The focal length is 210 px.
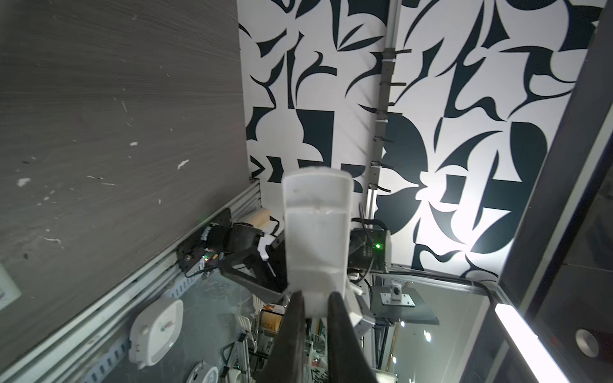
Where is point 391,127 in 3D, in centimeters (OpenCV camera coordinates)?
(24.7, -16.5, 68.9)

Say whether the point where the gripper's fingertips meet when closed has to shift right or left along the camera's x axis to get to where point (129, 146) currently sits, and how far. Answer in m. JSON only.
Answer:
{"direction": "left", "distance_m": 0.311}

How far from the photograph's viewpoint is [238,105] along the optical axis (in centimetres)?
66.9

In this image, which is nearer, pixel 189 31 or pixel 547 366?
pixel 189 31

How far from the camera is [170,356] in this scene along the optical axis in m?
0.489

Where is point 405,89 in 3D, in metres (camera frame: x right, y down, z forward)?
(0.276, -0.263, 0.648)

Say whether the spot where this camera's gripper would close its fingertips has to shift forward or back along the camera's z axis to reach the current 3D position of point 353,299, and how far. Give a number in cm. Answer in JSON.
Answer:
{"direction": "forward", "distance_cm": 11.0}

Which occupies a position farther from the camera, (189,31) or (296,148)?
(296,148)

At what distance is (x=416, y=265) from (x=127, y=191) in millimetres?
891

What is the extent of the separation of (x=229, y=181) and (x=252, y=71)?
35.6 cm

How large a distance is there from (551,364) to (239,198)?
93.1cm

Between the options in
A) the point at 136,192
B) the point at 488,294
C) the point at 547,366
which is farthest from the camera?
the point at 488,294

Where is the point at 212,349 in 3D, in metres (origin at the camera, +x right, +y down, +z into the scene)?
(-0.309, 0.469, 0.647)

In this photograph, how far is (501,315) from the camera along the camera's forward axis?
2.160 ft

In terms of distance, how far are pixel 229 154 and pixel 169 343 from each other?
1.440 feet

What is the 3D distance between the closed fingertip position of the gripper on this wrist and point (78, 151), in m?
0.394

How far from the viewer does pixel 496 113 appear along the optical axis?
620 millimetres

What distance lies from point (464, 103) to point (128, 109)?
2.634ft

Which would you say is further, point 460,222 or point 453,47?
point 460,222

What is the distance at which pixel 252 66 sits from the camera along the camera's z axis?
716 millimetres

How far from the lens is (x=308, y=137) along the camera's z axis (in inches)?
29.73

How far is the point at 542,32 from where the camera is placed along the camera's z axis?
1.791 feet

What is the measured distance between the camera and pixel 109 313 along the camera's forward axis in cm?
35.5

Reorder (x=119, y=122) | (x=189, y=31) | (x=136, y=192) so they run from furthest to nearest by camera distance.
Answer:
1. (x=189, y=31)
2. (x=136, y=192)
3. (x=119, y=122)

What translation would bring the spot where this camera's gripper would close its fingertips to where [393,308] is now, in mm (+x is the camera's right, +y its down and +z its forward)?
(289, 375, 683)

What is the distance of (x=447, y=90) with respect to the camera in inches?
24.72

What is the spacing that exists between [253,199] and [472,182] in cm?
75.6
